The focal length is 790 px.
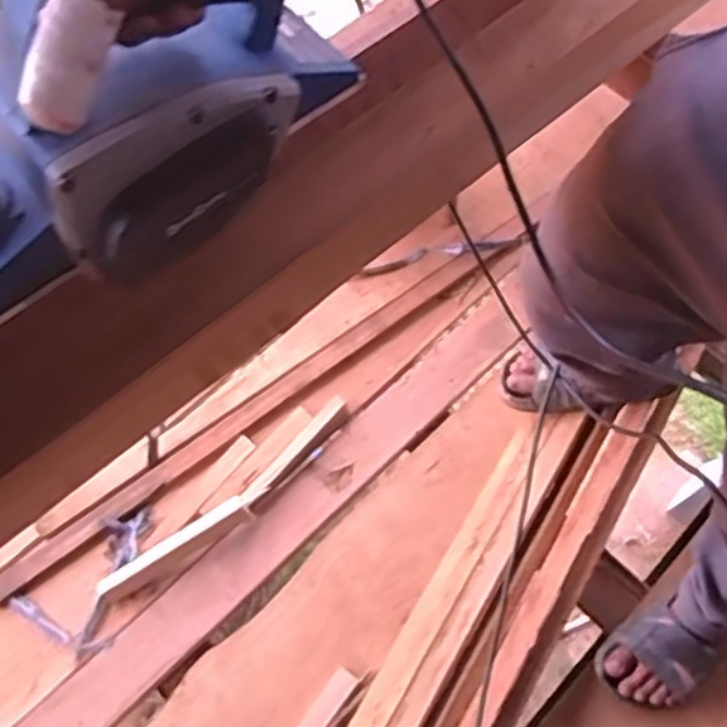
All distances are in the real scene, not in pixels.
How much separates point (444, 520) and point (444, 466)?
0.081 meters

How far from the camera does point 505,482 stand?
1119 millimetres

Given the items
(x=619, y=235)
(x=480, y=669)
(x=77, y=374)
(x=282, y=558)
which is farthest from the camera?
(x=282, y=558)

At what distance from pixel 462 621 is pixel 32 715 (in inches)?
22.85

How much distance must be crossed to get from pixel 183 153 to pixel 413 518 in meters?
0.837

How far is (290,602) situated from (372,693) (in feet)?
0.580

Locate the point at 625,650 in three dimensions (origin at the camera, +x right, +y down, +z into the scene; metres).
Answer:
(0.346, 0.378, 1.038)

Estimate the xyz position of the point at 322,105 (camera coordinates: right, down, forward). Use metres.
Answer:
(-0.026, -0.165, 0.506)

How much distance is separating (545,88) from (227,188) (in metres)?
0.298

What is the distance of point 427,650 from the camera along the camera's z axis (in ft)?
3.423

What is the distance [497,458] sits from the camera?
3.903ft

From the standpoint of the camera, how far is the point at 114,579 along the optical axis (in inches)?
46.08

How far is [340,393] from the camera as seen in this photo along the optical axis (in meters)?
1.257

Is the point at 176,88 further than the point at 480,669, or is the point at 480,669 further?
the point at 480,669

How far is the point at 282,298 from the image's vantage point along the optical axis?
0.569m

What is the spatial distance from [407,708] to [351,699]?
9.8 centimetres

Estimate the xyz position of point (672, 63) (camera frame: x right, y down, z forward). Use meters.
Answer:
(0.216, -0.210, 0.529)

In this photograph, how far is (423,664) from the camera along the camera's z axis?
1.036 meters

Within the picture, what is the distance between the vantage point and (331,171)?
1.866 ft

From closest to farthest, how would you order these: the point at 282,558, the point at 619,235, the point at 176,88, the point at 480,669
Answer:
the point at 176,88 < the point at 619,235 < the point at 480,669 < the point at 282,558

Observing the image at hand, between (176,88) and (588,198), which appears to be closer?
(176,88)

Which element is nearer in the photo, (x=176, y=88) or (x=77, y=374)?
(x=176, y=88)

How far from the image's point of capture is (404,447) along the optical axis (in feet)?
4.006
